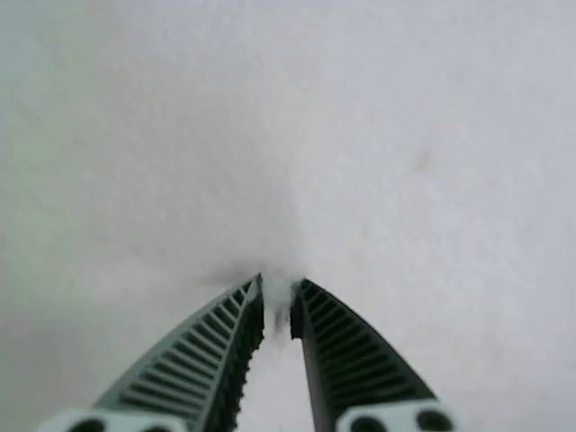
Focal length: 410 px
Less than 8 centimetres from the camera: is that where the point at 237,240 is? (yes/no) no
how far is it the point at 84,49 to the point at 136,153 3.3 centimetres
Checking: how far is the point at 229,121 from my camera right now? 12.6 centimetres
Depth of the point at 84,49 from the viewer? 12.1 centimetres
